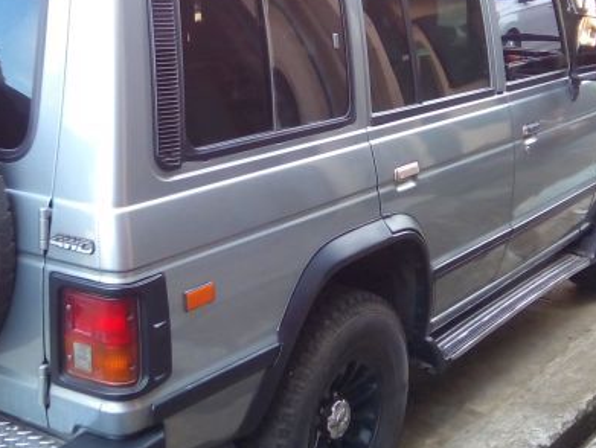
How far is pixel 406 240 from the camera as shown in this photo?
313cm

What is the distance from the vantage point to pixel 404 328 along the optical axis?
3.40m

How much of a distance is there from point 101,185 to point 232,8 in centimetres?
66

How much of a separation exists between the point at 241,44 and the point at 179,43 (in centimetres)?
26

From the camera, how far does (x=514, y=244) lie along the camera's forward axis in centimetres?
404

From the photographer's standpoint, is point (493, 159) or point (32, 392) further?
point (493, 159)

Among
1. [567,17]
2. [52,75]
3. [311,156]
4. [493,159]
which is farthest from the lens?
[567,17]

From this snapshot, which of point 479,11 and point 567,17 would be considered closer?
point 479,11

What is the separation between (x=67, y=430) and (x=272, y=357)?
1.98ft

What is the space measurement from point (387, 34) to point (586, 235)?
2.31 metres

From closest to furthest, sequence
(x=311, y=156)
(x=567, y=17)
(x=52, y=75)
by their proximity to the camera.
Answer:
(x=52, y=75)
(x=311, y=156)
(x=567, y=17)

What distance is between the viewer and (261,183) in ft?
8.27

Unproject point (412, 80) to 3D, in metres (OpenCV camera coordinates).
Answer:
(0.39, -0.49, 3.23)

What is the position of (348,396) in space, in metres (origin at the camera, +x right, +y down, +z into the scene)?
(0.17, 0.58, 3.14)

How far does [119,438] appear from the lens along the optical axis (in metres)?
2.24

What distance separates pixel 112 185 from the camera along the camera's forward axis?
2.14 meters

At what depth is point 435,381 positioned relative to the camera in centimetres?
441

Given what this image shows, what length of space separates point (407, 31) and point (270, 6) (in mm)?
759

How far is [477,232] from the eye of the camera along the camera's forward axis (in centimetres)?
367

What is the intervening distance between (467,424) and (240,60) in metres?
2.13

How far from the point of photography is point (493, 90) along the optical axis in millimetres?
3695

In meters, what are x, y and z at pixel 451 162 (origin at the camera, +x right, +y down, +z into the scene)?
(0.55, -0.22, 3.37)
